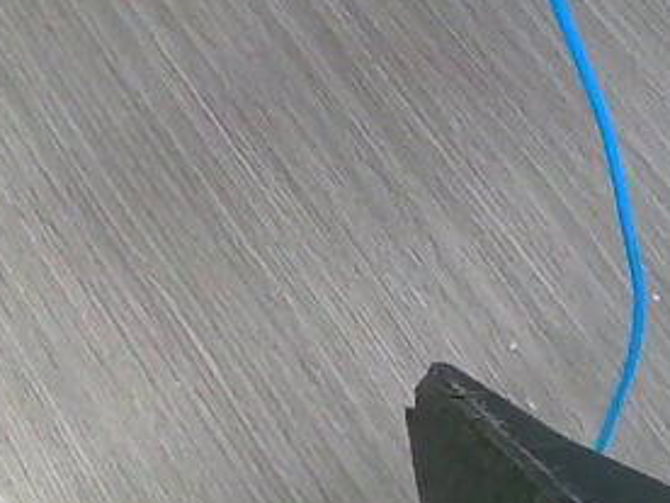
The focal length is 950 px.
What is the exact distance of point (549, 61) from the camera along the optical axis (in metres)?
0.39

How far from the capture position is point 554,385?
1.135 feet

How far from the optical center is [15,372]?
0.31 m

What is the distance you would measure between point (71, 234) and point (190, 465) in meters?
0.09

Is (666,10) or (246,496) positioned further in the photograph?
(666,10)

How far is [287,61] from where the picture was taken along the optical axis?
37.0 centimetres

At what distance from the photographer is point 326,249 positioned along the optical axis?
1.142 feet

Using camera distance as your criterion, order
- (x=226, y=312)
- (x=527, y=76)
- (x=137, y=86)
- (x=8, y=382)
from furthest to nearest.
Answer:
(x=527, y=76) > (x=137, y=86) > (x=226, y=312) > (x=8, y=382)

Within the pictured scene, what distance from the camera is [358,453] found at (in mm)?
326

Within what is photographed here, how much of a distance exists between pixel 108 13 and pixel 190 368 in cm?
14.4

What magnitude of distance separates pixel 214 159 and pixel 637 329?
164mm

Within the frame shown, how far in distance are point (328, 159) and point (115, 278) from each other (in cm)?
9.2

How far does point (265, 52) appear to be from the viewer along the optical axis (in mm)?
370

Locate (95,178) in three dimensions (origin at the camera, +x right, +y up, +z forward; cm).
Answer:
(-8.8, 2.7, 34.1)

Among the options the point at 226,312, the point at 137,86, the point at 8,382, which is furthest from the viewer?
the point at 137,86

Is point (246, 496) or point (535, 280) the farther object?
point (535, 280)

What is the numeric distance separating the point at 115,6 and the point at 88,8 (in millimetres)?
10

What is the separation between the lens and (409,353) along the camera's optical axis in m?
0.34

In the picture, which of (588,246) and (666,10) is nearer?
(588,246)

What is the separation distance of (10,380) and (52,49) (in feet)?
0.42

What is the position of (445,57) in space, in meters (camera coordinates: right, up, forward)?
(0.042, 0.076, 0.383)

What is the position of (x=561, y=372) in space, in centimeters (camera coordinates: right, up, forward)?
(7.8, -4.3, 34.8)

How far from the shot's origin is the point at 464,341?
34.6cm
